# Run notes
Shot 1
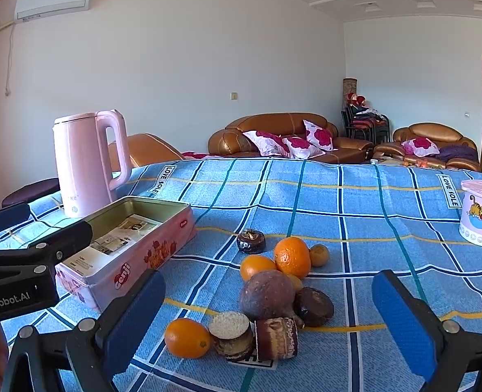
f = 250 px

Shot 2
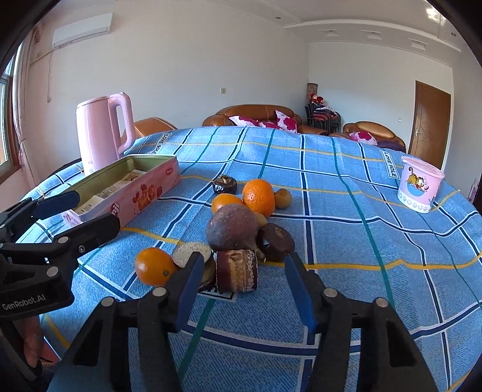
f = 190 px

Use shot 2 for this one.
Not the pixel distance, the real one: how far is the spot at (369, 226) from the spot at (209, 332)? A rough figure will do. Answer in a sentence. As the crow flies, the spot at (369, 226) to the spot at (209, 332) is 8 inches.
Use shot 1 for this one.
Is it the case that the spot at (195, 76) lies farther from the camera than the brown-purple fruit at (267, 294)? yep
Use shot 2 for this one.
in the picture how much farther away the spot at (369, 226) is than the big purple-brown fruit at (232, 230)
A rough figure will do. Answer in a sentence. Relative to the camera, the spot at (369, 226) is deeper than the big purple-brown fruit at (232, 230) by 2 inches.
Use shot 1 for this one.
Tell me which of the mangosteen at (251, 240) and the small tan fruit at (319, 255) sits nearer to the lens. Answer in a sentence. The nearer to the camera, of the mangosteen at (251, 240) and the small tan fruit at (319, 255), is the small tan fruit.
